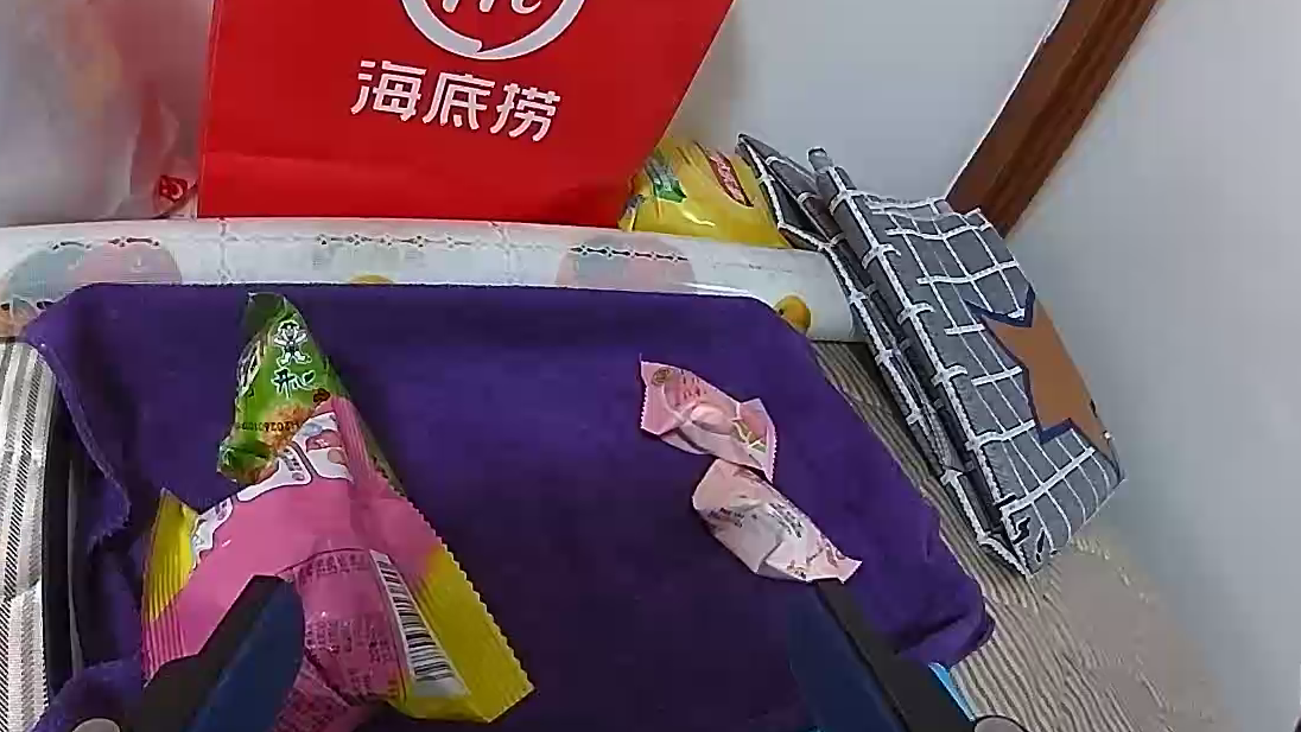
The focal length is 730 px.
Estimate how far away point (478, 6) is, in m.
0.276
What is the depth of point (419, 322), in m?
0.293
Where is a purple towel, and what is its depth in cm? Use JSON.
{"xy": [496, 395], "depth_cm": 30.2}
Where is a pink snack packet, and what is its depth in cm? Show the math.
Location: (687, 411)
Edge pixels: (644, 393), (775, 448)
Size in the image = √((775 − 644)² + (448 − 393)²) = 142 px
Real size ≈ 6.2 cm
Distance = focal length × real size ÷ size in the image = 730 × 6.2 ÷ 142 = 31.9 cm
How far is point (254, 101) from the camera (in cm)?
27.8
